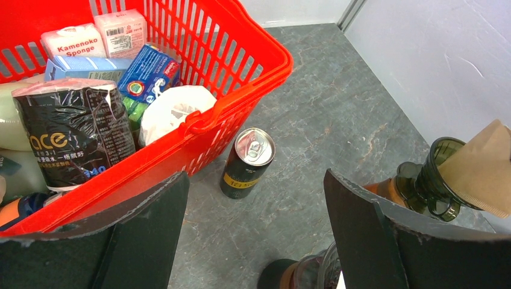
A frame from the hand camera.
remaining gripper advance to the filter at pixel (479, 165): 88 mm
the filter at pixel (479, 165) L-R distance from jaws: right 255 mm
the dripper at pixel (438, 180) lateral side vs the fingertips: right
